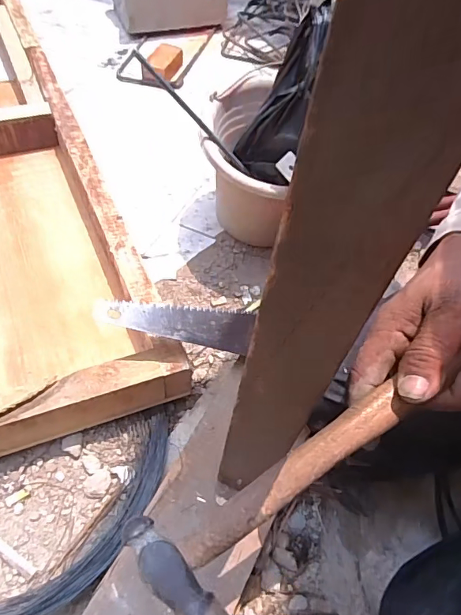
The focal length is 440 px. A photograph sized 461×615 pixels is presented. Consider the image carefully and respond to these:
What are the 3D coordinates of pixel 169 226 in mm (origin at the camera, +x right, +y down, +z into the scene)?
(-110, -128, 778)

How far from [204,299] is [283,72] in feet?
1.081

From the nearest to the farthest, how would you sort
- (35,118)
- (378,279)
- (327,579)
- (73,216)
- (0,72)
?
(378,279) < (327,579) < (73,216) < (35,118) < (0,72)

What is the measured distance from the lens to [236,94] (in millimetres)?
754

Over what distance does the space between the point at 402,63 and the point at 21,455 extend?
1.712ft

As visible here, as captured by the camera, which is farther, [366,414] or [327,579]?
[327,579]

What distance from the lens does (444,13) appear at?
0.120m

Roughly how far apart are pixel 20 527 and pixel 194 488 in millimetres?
207

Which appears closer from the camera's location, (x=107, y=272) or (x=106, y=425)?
(x=106, y=425)

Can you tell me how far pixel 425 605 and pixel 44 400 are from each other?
0.403 meters

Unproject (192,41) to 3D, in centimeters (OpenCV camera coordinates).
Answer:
(-10.9, -65.9, 123.6)

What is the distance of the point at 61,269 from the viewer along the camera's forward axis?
660mm

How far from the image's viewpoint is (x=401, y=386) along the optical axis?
0.277m

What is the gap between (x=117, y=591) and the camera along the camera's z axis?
1.167ft

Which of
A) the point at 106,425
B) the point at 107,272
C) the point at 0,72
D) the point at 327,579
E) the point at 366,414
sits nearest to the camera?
the point at 366,414

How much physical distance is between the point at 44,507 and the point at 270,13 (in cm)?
135.0

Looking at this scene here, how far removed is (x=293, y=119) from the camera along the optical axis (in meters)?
0.635

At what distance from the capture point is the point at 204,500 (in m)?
0.419

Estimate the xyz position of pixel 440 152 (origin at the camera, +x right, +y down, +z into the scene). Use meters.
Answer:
(0.059, -0.042, 0.141)

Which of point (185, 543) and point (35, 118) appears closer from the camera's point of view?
point (185, 543)

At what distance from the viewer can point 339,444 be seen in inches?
10.54

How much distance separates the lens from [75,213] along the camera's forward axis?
74.4 centimetres

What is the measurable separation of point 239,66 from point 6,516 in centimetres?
110.6
